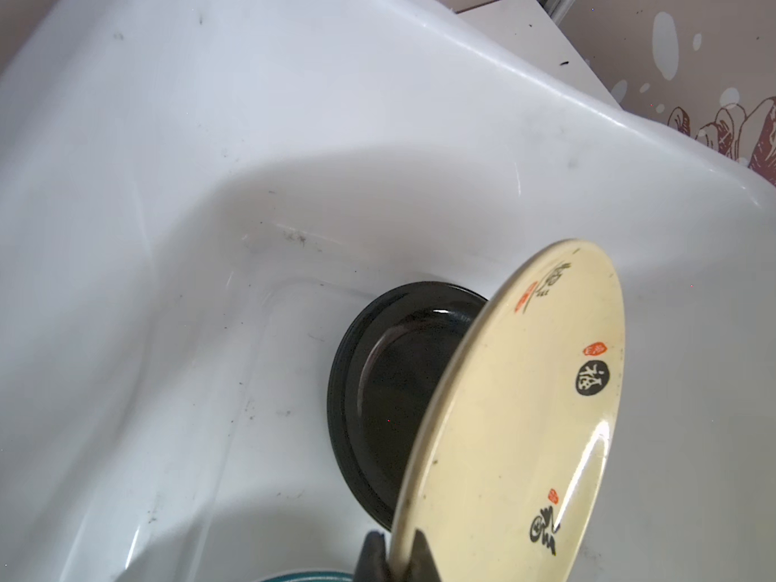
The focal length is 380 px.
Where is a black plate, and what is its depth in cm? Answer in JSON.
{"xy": [381, 399], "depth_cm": 22.8}
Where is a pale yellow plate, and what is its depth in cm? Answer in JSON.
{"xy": [515, 447], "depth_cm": 14.9}
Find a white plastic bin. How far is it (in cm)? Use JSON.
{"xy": [147, 235], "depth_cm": 14.1}
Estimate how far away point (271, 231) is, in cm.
25.2
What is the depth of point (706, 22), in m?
0.404
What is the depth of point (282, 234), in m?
0.256
